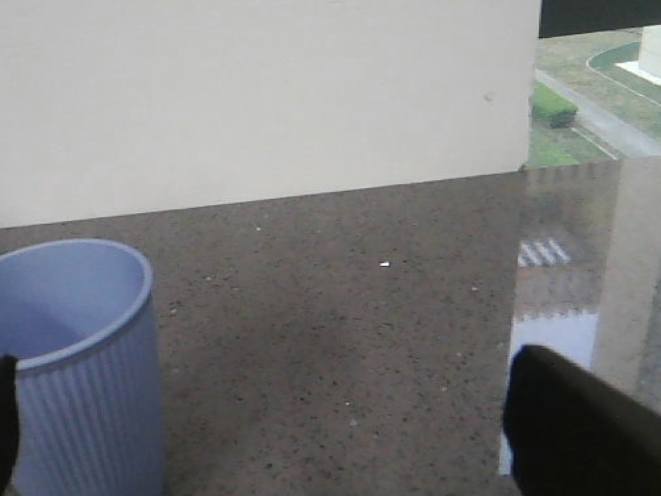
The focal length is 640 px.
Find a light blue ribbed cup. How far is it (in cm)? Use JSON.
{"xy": [61, 305], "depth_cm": 28.5}
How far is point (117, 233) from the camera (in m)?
0.511
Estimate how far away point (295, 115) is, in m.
0.513
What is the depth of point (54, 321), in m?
0.288
